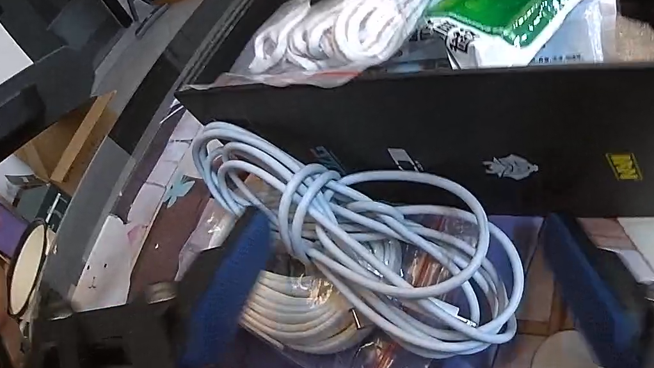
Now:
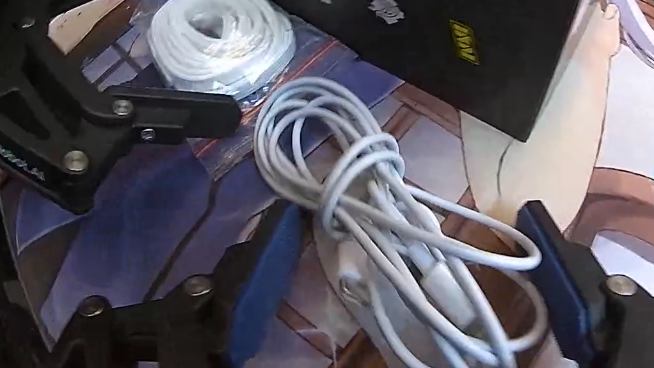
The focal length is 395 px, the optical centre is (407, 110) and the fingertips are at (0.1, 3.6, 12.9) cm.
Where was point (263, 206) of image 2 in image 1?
out of view
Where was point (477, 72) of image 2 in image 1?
[638, 183]
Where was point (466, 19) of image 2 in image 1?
[625, 146]
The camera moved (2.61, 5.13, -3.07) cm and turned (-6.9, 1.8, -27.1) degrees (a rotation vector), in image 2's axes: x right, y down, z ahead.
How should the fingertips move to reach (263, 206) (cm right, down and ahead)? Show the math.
Match in image 1: out of view, so can't triangulate
Estimated depth: about 13.1 cm
Right of the camera: about -5.2 cm
Down from the camera: about 3.4 cm
From the fingertips = (right, down, depth) - fingertips = (-5.2, 3.4, 13.1) - (0.1, 3.6, 12.9) = (-5.3, -0.2, 0.2) cm
If I closed now, would that point be between the fingertips? no
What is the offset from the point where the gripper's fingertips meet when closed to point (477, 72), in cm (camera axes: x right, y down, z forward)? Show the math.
Match in image 1: (638, 183)
Lens distortion: too large to triangulate
Estimated depth: about 13.5 cm
Right of the camera = (x - centre x) * depth / focal length = (477 - 407) * 13.5 / 395 = 2.4 cm
Down from the camera = (y - centre y) * depth / focal length = (72 - 110) * 13.5 / 395 = -1.3 cm
From the fingertips = (right, down, depth) - fingertips = (2.4, -1.3, 13.5) - (0.1, 3.6, 12.9) = (2.3, -4.9, 0.6) cm
If I closed now, would that point be between the fingertips? no
